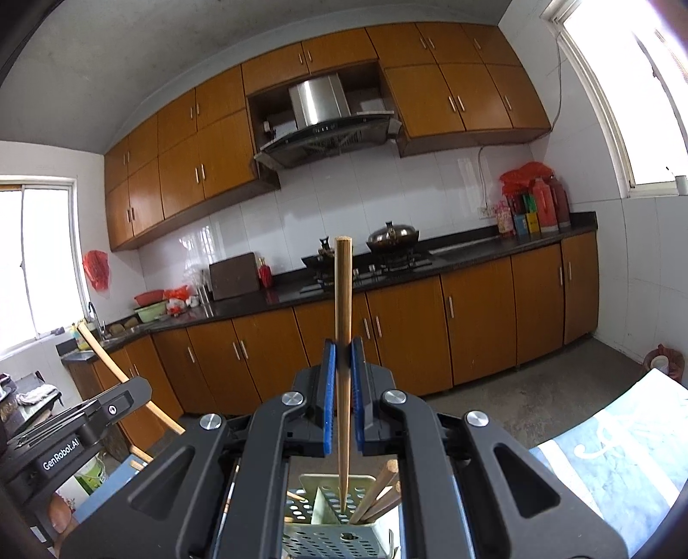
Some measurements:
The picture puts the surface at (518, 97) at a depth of 1.2 m.
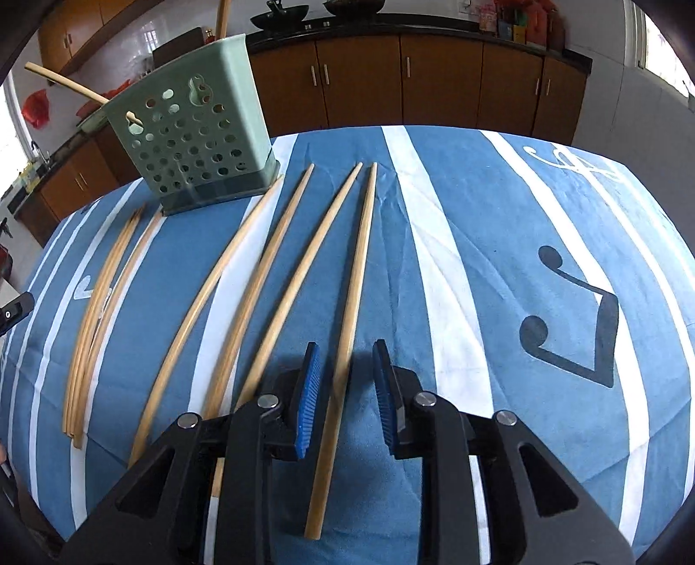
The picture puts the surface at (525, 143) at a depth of 0.3 m.
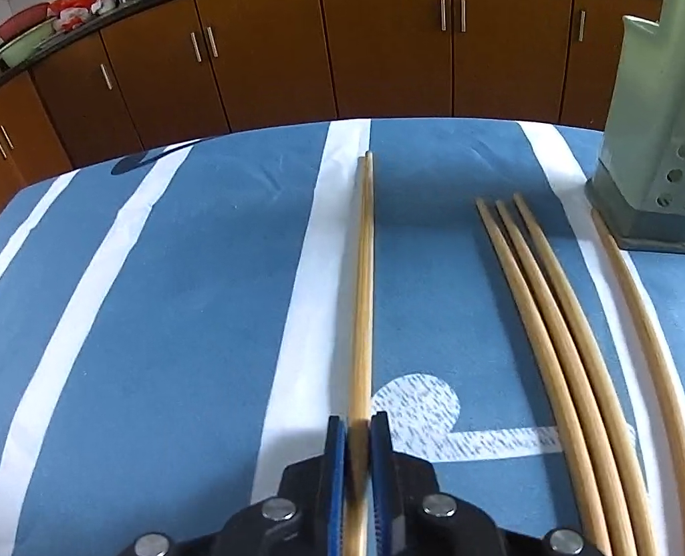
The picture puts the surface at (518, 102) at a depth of 1.2 m.
